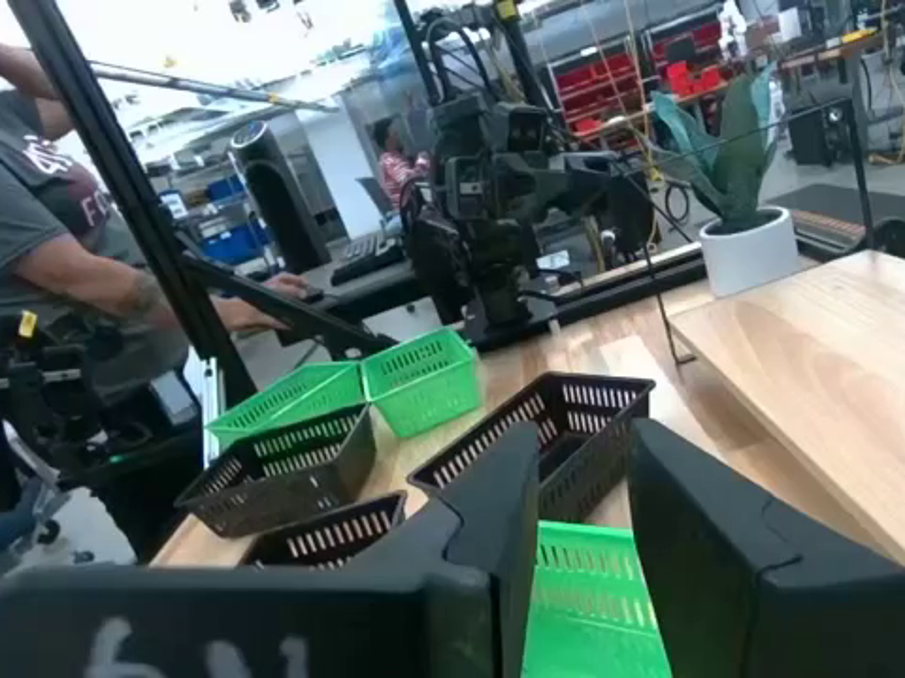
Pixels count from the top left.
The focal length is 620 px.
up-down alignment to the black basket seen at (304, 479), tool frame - 216 mm down.
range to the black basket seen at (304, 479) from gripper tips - 431 mm.
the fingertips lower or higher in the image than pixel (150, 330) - Lower.
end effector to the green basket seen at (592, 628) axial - 150 mm.
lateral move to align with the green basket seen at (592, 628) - 23 mm right.
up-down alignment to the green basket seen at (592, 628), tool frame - 195 mm down.
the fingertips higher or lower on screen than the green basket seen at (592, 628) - Higher.
